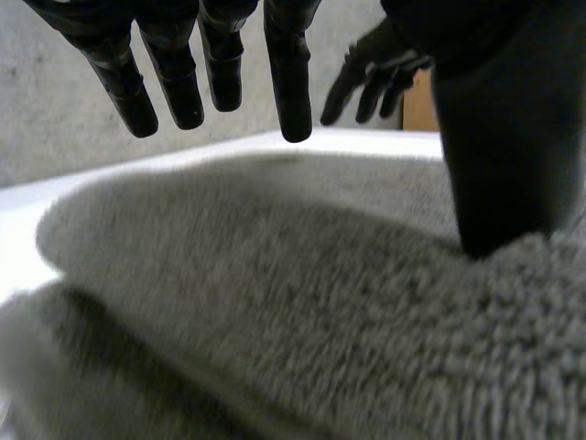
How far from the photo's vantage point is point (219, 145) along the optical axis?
0.731m

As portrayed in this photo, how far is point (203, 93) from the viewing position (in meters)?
0.707

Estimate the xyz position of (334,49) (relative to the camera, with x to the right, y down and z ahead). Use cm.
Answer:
(10.9, -46.4, 95.9)

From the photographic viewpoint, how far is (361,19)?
3.355 feet

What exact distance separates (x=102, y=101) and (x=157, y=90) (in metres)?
0.100

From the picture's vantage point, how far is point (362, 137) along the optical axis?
2.368 feet

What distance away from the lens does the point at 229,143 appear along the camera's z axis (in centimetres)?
74.7

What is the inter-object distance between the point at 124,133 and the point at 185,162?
119mm

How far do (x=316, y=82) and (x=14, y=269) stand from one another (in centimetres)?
82.7

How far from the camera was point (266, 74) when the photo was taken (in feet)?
2.670

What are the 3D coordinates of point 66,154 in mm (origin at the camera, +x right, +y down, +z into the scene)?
(-355, -107, 556)

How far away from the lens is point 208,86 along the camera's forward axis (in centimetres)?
70.9

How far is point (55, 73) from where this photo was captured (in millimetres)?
525

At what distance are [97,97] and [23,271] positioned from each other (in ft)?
1.332

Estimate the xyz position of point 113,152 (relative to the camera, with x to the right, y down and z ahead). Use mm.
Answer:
(-306, -120, 608)

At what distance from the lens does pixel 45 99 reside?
20.55 inches
